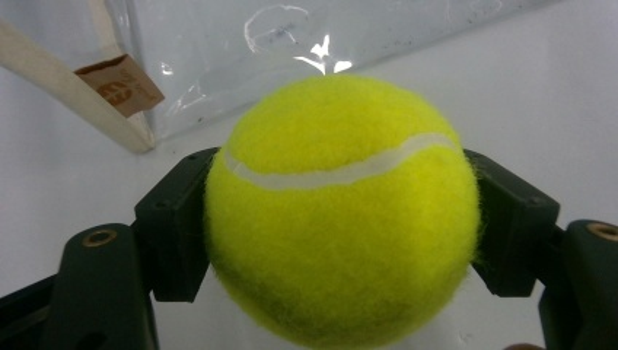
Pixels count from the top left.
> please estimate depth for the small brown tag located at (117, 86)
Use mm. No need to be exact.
115mm.
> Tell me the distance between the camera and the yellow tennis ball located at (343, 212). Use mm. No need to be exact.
62mm.
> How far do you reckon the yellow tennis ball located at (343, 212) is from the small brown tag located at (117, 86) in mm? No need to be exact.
101mm.
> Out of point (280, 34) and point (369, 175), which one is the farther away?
Point (280, 34).
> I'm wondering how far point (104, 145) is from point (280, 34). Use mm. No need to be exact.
107mm.
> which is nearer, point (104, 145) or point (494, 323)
Point (494, 323).
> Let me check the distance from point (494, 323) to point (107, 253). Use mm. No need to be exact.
142mm.
